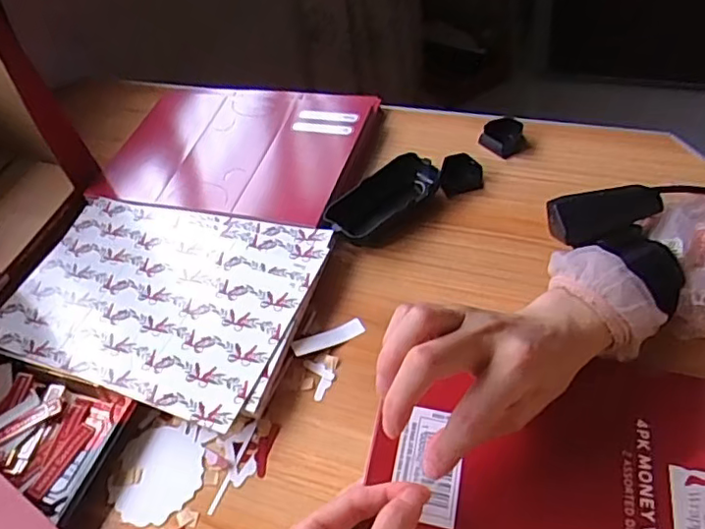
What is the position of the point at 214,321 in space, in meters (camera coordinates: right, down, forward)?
(-0.111, 0.045, 0.475)

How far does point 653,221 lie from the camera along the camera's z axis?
16.15 inches

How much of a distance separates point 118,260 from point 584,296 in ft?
1.30

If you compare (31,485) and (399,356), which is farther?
(31,485)

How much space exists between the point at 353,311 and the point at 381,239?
77 millimetres

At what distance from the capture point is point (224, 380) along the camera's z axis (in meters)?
0.44

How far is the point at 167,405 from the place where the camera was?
430mm

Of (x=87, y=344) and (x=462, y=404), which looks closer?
(x=462, y=404)

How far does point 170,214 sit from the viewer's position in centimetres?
56.3

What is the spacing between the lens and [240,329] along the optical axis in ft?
1.53

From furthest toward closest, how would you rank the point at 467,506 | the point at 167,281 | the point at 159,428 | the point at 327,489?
the point at 167,281
the point at 159,428
the point at 327,489
the point at 467,506

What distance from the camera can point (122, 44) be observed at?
4.915 feet

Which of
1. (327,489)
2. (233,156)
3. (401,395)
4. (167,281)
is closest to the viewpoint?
(401,395)

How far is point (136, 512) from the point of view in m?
0.41

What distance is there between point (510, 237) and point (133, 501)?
0.36 m

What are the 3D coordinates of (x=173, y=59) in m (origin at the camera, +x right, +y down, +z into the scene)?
(-0.466, -0.533, 1.540)

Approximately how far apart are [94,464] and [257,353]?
0.460 feet

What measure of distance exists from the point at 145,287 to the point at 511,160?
1.165 ft

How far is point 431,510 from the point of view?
1.131 feet

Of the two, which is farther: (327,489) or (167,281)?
(167,281)

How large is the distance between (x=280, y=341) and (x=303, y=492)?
0.11 metres

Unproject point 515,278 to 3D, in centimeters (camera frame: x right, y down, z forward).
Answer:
(13.2, 1.2, 47.9)

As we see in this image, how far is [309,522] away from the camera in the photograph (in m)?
0.32
